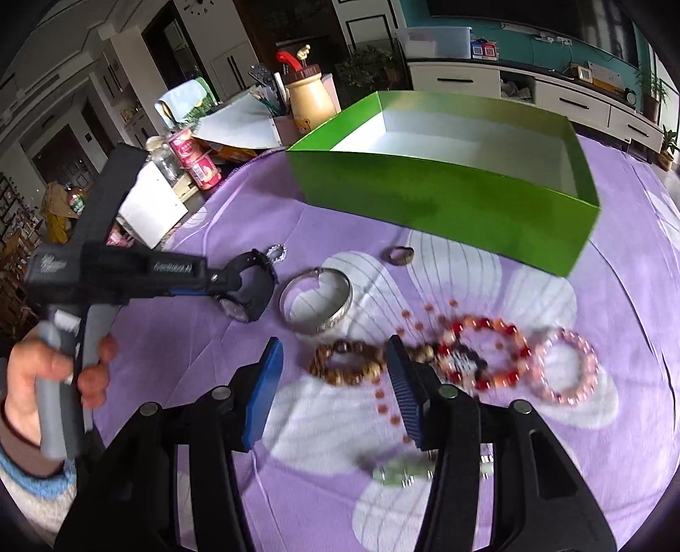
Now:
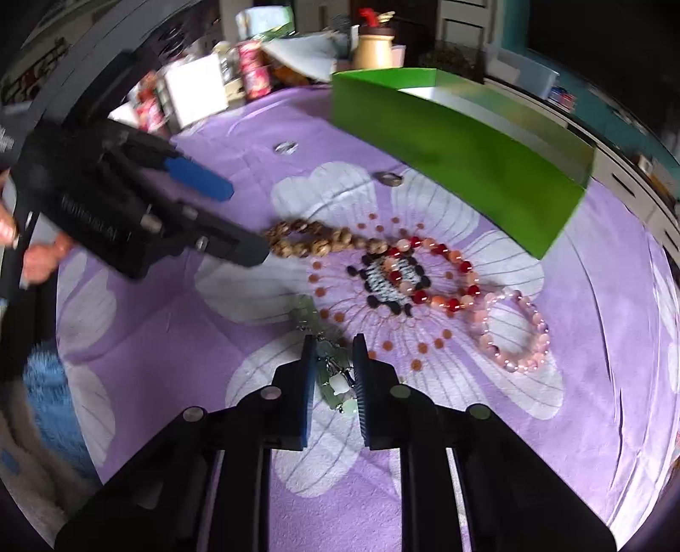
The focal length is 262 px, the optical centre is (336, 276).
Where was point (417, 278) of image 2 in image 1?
[474, 365]
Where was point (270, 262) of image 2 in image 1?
[332, 406]
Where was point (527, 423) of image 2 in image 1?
[595, 437]
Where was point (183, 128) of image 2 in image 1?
[153, 248]
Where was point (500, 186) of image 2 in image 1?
[514, 226]
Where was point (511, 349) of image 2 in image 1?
[569, 384]
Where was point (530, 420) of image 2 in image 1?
[597, 433]
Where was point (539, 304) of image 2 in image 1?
[579, 325]
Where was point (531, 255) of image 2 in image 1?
[557, 276]
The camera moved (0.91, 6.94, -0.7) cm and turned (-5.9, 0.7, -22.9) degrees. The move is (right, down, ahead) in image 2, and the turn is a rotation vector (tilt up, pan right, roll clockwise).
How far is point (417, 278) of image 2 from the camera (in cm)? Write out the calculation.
In image 1: (474, 365)
Lens distortion: too large to triangulate
Depth ~ 15.7 cm
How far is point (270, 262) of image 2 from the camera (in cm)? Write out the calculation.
In image 1: (332, 406)
Lens distortion: too large to triangulate
Depth ~ 16.6 cm
